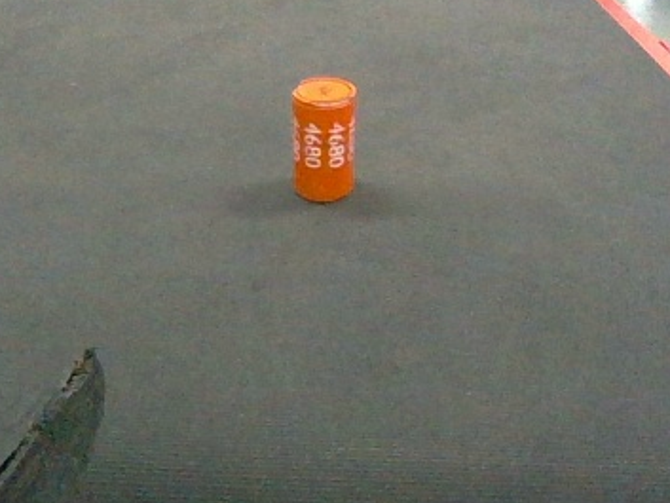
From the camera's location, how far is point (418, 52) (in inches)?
33.16

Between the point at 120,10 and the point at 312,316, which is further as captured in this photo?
the point at 120,10

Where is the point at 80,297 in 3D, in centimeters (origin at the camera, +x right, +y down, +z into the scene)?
(-15.5, 2.8, 45.7)

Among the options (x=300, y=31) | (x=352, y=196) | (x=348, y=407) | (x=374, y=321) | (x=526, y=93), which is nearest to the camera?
(x=348, y=407)

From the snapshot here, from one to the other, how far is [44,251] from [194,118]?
0.743 feet

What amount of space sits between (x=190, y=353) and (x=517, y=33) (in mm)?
658

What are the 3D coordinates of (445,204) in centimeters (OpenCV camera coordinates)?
(8.0, -3.5, 56.0)

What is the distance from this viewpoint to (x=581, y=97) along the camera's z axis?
0.747 meters

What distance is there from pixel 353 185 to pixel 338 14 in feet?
1.527

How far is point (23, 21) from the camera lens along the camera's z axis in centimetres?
90.5

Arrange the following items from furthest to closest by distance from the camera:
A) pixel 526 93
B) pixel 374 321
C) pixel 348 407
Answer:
pixel 526 93 → pixel 374 321 → pixel 348 407

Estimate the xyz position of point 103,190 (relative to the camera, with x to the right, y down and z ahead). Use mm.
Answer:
(-176, -46, 565)

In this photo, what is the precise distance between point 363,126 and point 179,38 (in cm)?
31.1

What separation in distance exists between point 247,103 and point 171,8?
33.2 centimetres

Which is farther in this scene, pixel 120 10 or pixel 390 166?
pixel 120 10

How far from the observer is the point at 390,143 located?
0.645 meters

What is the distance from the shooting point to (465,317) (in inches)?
17.73

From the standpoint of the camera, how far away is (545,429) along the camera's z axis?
1.259 feet

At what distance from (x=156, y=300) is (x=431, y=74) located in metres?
0.447

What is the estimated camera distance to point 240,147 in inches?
24.92

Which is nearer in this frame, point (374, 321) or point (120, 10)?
point (374, 321)

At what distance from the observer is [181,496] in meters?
0.360

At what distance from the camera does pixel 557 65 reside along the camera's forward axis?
0.824 meters
